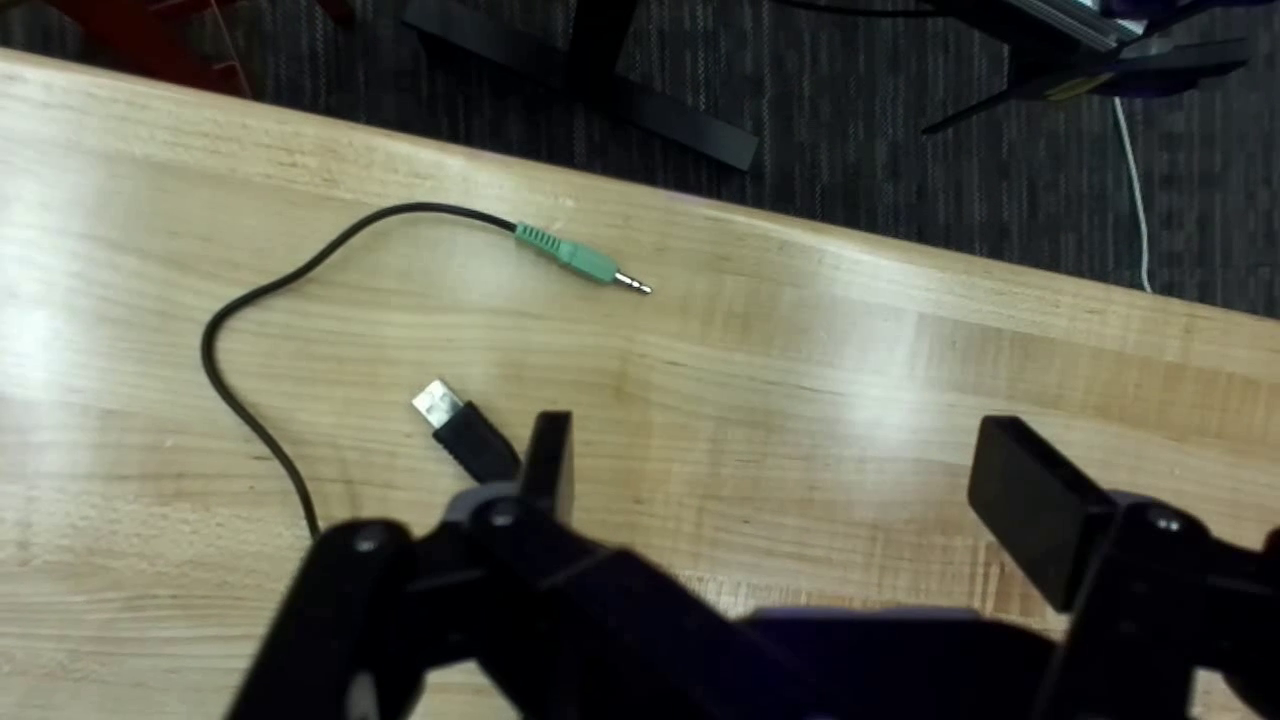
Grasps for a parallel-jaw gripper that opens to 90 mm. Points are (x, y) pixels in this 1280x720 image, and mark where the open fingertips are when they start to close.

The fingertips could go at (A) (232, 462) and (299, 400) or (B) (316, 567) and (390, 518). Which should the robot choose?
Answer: A

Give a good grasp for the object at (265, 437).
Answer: [[246, 472], [321, 424]]

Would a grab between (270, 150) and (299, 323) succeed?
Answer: No

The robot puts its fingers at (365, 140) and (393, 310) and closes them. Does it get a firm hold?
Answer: Yes

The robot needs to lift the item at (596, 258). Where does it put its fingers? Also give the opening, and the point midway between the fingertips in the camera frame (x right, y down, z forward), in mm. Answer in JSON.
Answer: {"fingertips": [[442, 175], [446, 256]], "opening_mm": 27, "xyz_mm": [-65, -48, 242]}

